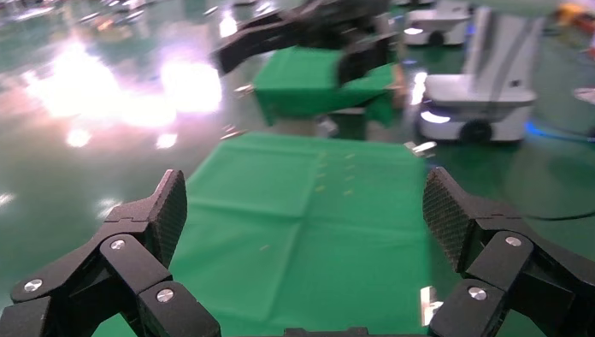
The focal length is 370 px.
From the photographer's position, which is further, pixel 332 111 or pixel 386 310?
pixel 332 111

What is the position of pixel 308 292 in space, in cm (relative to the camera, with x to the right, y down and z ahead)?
(1.8, 22.6, 68.8)

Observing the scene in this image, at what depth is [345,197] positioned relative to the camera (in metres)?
0.924

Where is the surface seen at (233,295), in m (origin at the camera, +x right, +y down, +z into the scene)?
(-0.116, 0.230, 0.674)

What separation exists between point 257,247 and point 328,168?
1.127 ft

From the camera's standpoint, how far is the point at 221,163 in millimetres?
1028

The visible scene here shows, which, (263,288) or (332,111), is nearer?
(263,288)

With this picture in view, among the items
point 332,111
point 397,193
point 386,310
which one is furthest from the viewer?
point 332,111

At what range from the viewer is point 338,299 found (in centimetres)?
67.7

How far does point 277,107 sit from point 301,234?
0.925 m

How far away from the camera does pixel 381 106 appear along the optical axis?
60.00 inches

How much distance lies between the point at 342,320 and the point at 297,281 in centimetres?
11.0

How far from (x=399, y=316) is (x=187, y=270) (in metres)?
0.399

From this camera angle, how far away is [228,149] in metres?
1.101

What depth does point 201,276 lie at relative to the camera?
70.8cm

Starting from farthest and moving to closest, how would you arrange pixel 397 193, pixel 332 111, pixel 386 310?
1. pixel 332 111
2. pixel 397 193
3. pixel 386 310

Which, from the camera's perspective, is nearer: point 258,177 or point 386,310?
point 386,310

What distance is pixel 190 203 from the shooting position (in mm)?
883

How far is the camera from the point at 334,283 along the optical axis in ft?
2.321

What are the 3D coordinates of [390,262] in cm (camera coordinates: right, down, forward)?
(18.4, 18.7, 75.7)

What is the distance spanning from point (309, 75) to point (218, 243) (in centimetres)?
109.3

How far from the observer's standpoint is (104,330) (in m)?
0.618

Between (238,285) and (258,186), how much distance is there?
30.9 cm
